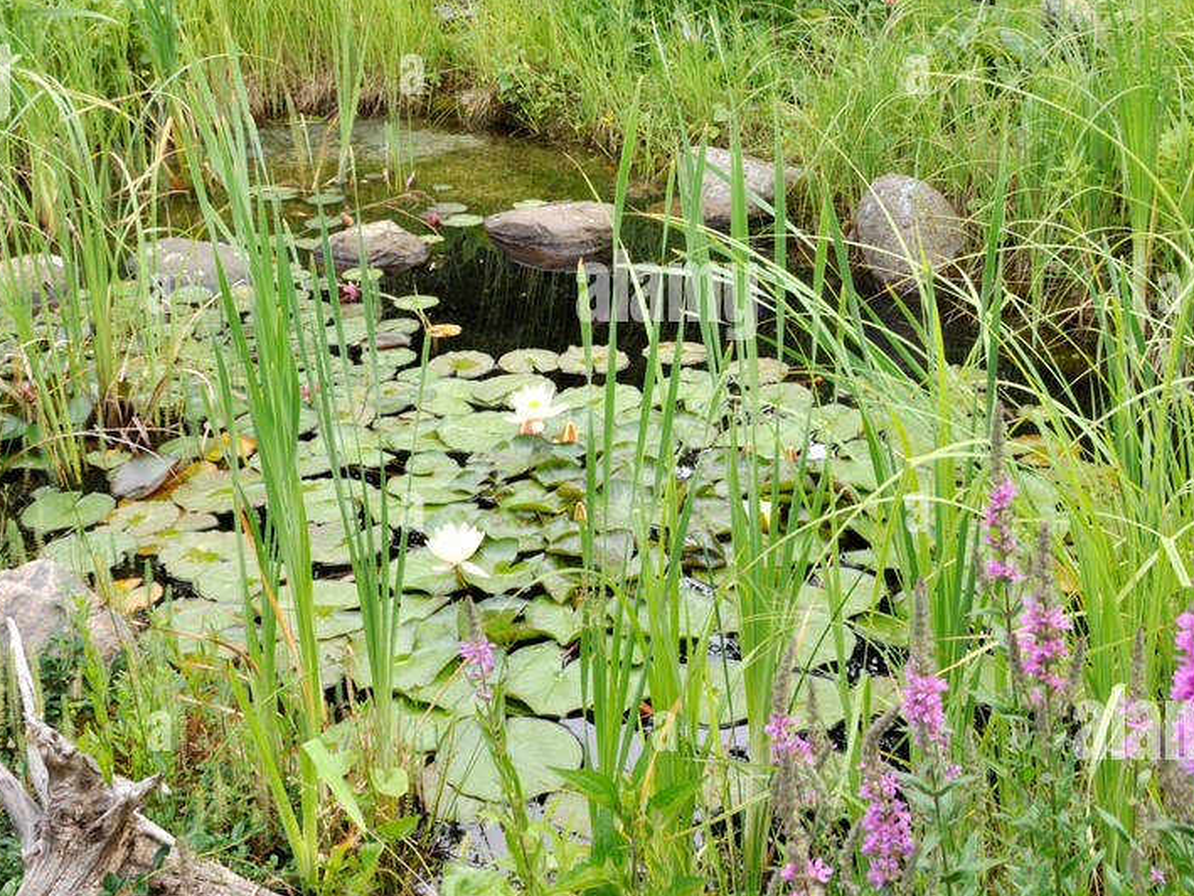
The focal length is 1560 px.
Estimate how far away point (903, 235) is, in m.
3.729
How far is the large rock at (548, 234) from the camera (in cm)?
402.0
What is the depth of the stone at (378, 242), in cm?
392.0
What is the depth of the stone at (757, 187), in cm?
419.1
